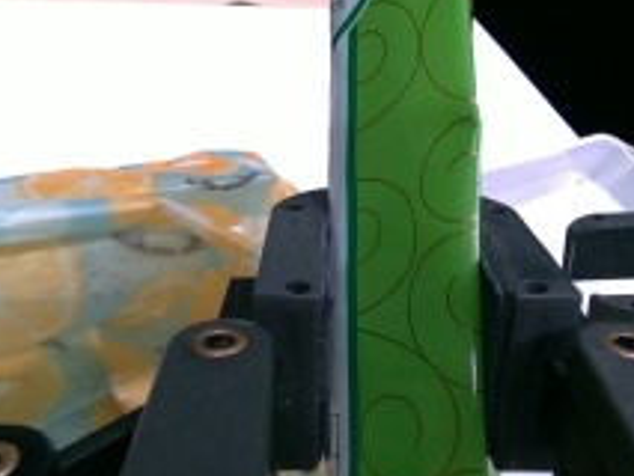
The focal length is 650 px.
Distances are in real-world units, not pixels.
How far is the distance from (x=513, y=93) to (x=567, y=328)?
0.505 metres

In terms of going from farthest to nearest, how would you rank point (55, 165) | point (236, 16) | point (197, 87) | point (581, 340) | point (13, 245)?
point (236, 16)
point (197, 87)
point (55, 165)
point (13, 245)
point (581, 340)

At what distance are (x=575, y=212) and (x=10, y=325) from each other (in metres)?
0.389

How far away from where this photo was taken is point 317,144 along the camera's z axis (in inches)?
15.98

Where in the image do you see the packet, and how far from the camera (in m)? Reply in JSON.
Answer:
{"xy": [409, 233], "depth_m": 0.088}

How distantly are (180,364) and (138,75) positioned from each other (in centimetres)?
33.5

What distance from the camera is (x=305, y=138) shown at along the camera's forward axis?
406mm

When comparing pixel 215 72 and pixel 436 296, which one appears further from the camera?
pixel 215 72

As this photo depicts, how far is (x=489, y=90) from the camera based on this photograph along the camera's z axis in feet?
1.747

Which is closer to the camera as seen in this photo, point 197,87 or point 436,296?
point 436,296

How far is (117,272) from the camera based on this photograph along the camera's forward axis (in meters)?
0.202

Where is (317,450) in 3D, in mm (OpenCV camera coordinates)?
(0, 29, 87)

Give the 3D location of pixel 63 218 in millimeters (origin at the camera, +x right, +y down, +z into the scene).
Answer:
(-70, -5, 182)

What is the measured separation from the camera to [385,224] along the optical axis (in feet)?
0.292

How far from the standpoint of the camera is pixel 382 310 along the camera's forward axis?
8.8 centimetres

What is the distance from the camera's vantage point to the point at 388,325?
0.287ft

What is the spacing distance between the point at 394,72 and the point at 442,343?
0.039m

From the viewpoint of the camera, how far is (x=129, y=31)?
1.315 ft
